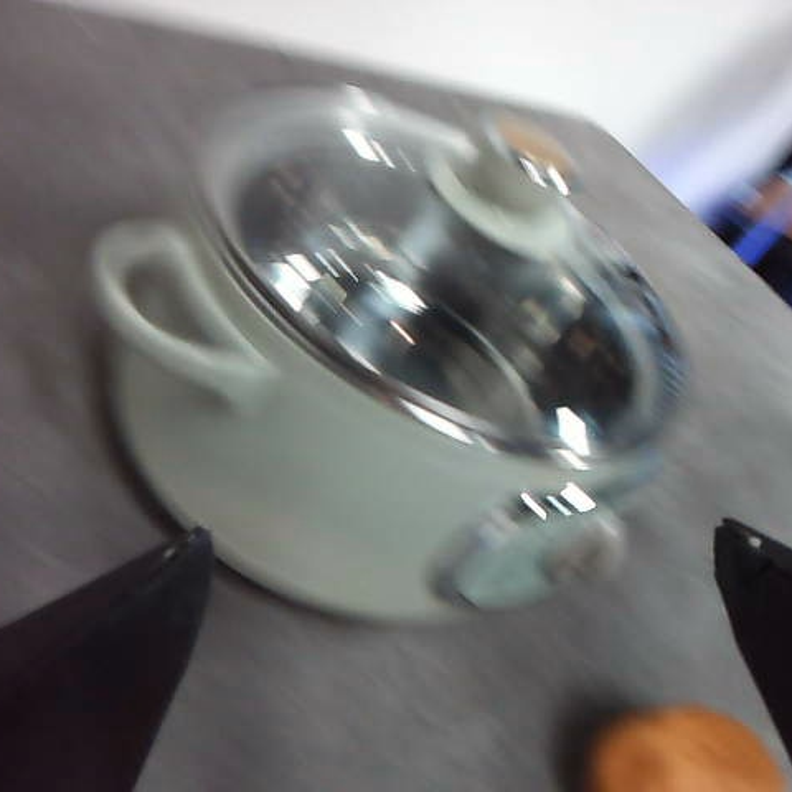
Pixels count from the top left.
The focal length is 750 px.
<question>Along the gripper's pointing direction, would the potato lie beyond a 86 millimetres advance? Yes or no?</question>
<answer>Yes.</answer>
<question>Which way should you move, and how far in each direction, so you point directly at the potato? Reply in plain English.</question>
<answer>Move 93 millimetres right and 182 millimetres down to align with the potato.</answer>
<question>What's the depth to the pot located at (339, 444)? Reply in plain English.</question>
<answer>Approximately 252 millimetres.</answer>
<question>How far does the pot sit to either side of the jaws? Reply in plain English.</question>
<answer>It's 42 millimetres left.</answer>
